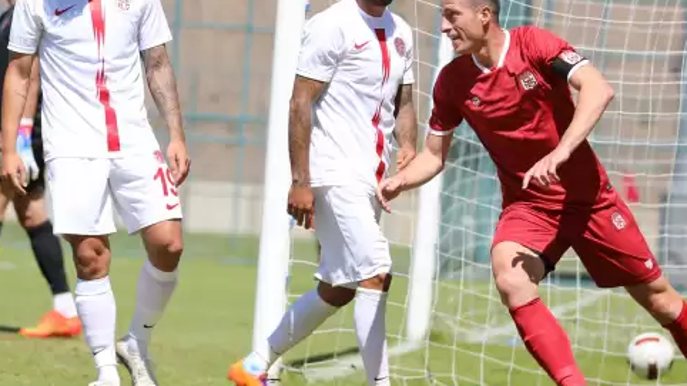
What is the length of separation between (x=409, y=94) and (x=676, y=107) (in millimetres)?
7452

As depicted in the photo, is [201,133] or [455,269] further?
[201,133]

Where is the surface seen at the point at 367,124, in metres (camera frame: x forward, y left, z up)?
(12.46, -0.10, 0.28)

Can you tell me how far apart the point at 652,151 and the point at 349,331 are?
299 inches

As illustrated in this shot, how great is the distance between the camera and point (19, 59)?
12318mm

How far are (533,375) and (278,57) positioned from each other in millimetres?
3369

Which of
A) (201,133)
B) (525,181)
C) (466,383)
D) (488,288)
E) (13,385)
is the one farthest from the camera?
(201,133)

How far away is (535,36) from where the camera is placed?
463 inches

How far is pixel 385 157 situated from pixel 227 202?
125 feet

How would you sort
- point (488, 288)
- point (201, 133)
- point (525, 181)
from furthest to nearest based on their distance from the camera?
1. point (201, 133)
2. point (488, 288)
3. point (525, 181)

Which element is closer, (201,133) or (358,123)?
(358,123)

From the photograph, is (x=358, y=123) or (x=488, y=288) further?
(x=488, y=288)

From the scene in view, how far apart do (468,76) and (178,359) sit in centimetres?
507

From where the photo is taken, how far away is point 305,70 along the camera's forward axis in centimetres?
1234

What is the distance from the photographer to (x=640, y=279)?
39.3 ft

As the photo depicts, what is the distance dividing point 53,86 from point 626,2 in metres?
9.95

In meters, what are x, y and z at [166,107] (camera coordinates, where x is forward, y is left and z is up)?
(12.54, 0.72, 0.35)

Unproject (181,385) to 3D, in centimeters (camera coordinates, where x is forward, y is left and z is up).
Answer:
(1447, 76, -90)

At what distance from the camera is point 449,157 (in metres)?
22.0

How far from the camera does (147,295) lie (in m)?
12.9

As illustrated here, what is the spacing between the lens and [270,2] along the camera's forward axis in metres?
57.8

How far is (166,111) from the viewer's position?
41.1 feet

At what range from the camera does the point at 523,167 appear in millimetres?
11953
